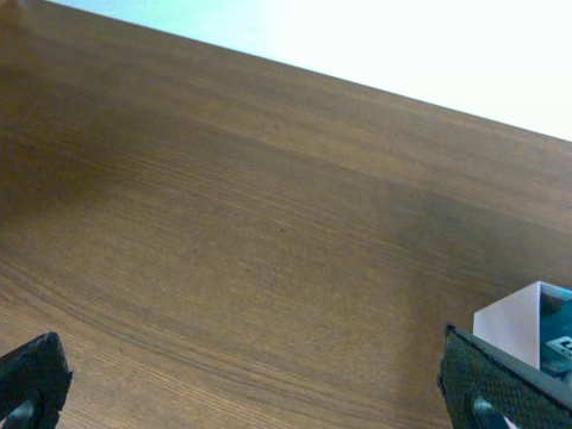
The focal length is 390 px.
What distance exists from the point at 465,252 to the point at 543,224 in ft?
0.35

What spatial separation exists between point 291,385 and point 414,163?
297 mm

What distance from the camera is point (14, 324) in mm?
339

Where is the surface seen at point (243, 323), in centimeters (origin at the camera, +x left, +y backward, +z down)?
(4.1, -36.4, 10.3)

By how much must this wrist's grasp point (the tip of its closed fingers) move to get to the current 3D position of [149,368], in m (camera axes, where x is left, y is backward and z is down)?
(0.114, -0.240, 0.104)

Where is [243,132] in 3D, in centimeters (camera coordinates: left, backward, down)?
(5.4, -48.3, -10.2)

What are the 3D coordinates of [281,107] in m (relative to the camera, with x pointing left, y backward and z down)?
(0.007, -0.510, -0.140)

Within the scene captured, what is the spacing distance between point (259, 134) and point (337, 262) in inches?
7.50

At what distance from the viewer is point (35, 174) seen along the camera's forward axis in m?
0.42

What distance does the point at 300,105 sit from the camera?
0.52 metres

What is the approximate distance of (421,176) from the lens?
18.68 inches

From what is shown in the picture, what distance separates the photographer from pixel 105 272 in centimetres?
37.4

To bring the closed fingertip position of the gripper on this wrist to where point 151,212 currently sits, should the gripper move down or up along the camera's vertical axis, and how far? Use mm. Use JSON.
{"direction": "up", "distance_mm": 36}

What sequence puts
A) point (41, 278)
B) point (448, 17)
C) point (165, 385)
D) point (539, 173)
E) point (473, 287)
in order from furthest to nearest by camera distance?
point (539, 173), point (448, 17), point (473, 287), point (41, 278), point (165, 385)

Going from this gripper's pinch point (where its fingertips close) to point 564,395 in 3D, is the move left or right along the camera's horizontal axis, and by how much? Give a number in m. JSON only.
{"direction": "right", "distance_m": 0.054}

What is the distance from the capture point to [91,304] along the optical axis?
35.7 cm

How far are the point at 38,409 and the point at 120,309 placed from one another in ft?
0.99

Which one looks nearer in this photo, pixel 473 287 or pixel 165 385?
pixel 165 385

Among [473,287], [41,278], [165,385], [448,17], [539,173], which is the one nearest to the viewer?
[165,385]

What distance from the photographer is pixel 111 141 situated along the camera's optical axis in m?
0.46

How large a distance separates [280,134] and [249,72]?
120 millimetres

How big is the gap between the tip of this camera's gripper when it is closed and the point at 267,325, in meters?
0.28

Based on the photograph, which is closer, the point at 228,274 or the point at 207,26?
the point at 228,274

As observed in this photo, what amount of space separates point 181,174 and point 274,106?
6.22 inches

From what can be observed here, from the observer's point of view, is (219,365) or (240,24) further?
(240,24)

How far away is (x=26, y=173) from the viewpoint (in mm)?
421

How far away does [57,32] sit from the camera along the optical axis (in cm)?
54.6
